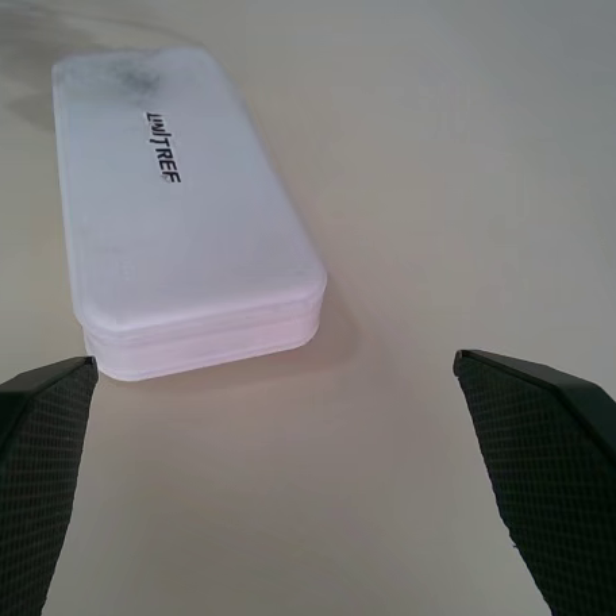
width (the white box seen at (196, 270)): 0.070 m
